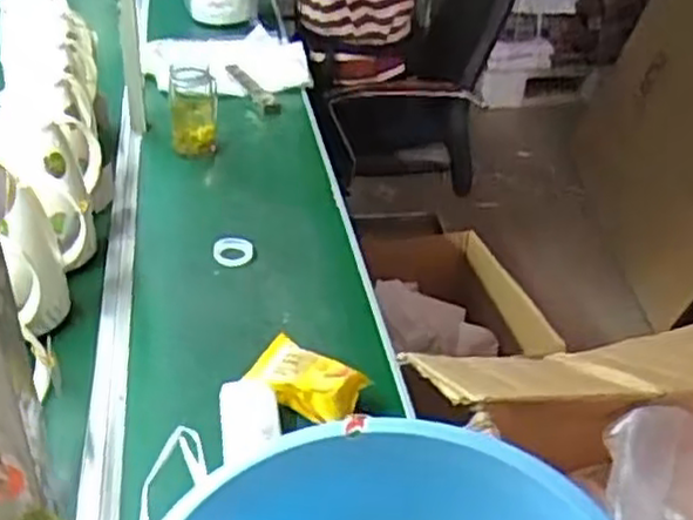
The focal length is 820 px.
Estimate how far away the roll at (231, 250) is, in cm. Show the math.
Opposite edges: (212, 252), (255, 252)
True span ≈ 8.1 cm
Span in the image = 255 − 212 = 43 px
Depth = focal length × true span ÷ span in the image = 820 × 8.1 ÷ 43 = 154.5 cm
